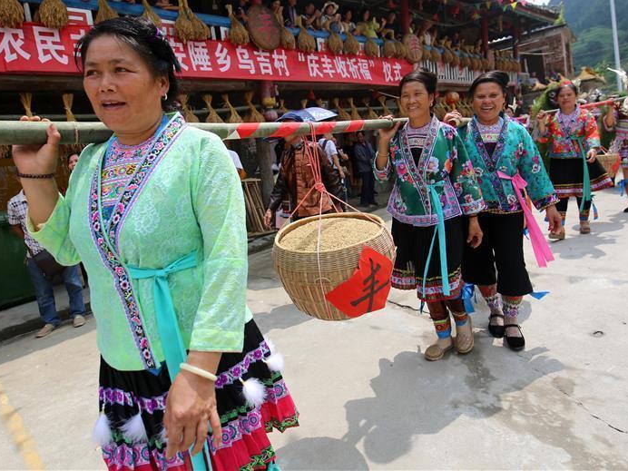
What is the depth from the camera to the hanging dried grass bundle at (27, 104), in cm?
502.3
